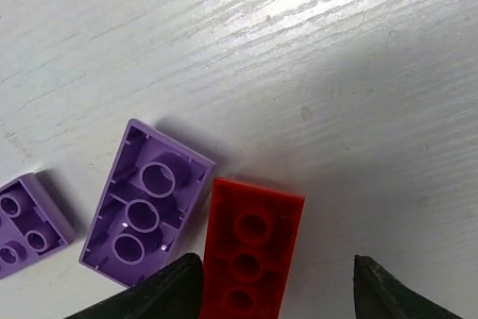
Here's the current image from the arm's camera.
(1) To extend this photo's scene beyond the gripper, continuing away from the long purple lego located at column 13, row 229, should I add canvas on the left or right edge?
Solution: right
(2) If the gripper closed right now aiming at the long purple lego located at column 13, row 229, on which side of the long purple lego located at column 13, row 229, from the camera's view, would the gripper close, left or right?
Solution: right
